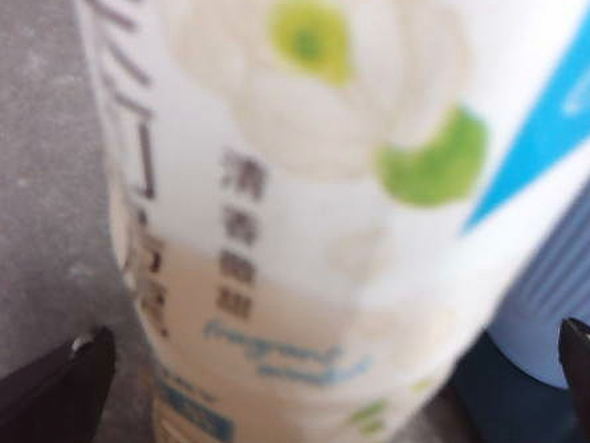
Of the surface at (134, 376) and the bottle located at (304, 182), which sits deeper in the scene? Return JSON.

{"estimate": "surface at (134, 376)"}

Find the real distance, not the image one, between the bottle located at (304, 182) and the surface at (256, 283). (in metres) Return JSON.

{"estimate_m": 0.017}

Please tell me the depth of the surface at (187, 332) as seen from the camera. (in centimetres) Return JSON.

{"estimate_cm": 7.8}

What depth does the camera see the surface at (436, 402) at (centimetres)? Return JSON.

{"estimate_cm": 18.8}

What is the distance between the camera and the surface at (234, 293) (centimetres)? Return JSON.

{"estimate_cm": 6.6}

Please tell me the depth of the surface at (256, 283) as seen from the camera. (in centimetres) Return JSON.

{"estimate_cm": 6.3}

